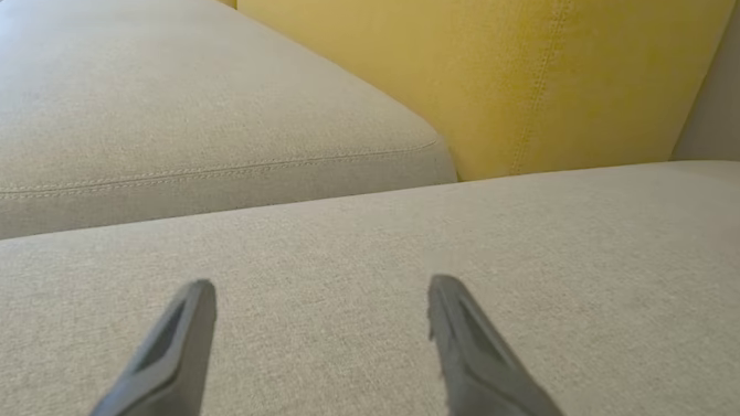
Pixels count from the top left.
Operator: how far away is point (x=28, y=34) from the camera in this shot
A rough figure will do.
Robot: around 82 centimetres
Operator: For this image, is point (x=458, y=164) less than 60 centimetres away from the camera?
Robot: no
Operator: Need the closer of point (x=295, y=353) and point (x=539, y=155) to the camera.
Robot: point (x=295, y=353)
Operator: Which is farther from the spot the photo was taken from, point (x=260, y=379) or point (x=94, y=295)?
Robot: point (x=94, y=295)
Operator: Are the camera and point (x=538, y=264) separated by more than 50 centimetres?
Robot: no
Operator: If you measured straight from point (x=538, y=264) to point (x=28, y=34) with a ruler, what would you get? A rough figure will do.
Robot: around 87 centimetres
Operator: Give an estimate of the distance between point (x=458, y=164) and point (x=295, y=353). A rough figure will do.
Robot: around 54 centimetres
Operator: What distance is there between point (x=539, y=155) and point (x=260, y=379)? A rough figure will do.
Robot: around 54 centimetres
